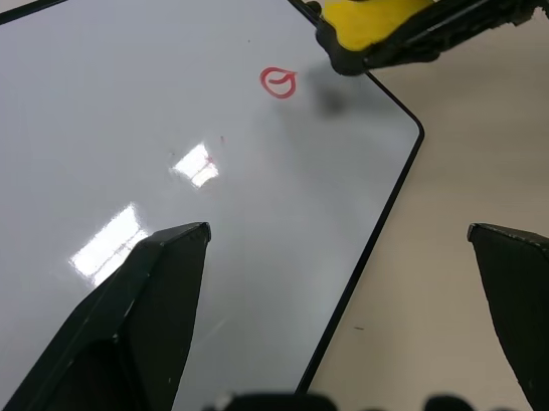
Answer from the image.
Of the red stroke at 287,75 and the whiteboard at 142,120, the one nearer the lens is the whiteboard.
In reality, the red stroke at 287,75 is 2.3 centimeters wide.
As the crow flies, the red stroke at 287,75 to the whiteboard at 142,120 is 9.6 centimeters.
